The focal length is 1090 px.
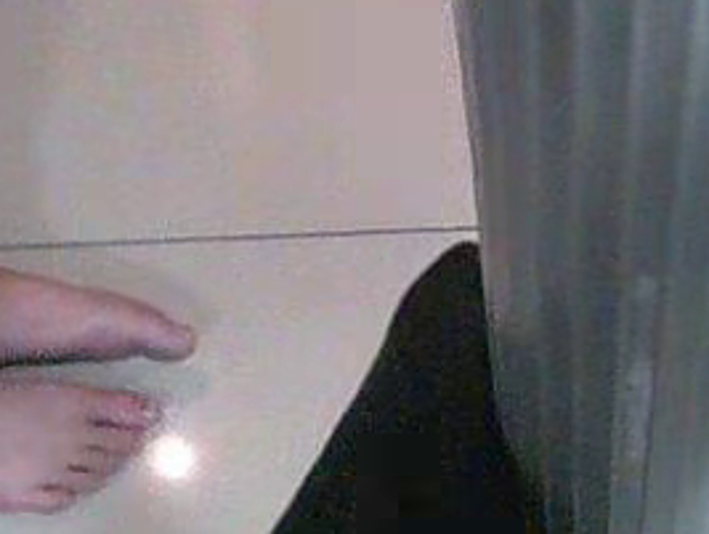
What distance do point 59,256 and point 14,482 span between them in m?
0.22

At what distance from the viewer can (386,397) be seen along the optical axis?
0.243ft

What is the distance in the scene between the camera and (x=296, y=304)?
0.95 metres

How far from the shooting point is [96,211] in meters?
1.01

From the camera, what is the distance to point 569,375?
6.0cm

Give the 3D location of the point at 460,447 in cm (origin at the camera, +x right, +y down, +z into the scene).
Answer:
(0.7, 1.2, 7.0)

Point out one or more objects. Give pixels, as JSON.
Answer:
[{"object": "pole", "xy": [686, 118]}]

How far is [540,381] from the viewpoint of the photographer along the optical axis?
63 millimetres

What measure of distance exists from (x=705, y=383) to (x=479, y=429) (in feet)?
0.06

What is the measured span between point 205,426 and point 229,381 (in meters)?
0.04

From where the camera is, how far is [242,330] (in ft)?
3.07

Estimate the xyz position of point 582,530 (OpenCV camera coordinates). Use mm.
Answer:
(15, 17, 69)

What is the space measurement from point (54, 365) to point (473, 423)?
87.8 centimetres

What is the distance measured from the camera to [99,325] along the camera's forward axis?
34.44 inches

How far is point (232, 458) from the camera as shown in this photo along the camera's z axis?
869mm
